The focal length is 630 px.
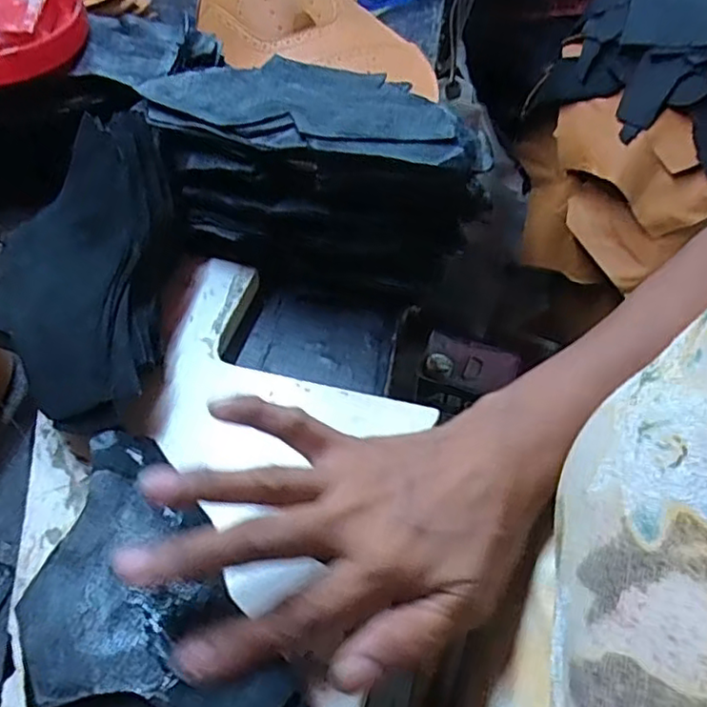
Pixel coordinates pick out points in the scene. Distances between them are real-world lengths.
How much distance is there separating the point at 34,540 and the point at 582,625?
0.250 metres

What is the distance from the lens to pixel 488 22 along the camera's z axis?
55.38 inches

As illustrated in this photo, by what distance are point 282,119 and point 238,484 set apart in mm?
219

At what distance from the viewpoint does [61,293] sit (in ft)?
1.105

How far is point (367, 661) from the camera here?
236 millimetres

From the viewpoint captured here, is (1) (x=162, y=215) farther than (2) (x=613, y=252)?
No

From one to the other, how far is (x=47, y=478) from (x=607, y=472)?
26.9 cm

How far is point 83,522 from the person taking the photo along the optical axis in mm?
285

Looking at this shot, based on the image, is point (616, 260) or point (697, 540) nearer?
point (697, 540)

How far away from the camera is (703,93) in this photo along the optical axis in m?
0.832

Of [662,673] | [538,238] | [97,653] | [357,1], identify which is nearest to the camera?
[662,673]

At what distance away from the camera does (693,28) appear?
2.764 ft

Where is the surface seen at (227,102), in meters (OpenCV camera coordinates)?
(-0.076, -0.152, 0.380)

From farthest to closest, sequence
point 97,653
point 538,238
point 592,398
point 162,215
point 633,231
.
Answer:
1. point 538,238
2. point 633,231
3. point 162,215
4. point 592,398
5. point 97,653

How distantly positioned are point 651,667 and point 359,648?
10.6 cm

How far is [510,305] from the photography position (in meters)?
1.243

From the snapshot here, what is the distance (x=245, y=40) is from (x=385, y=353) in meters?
0.345

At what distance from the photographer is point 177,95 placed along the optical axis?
1.259 ft

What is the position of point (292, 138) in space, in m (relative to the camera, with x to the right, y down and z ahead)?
(-0.034, -0.121, 0.353)

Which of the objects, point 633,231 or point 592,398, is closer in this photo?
point 592,398

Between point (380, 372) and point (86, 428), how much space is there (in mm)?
167

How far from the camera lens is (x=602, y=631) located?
18.0cm

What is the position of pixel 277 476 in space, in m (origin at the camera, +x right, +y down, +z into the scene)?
(-0.031, 0.050, 0.257)
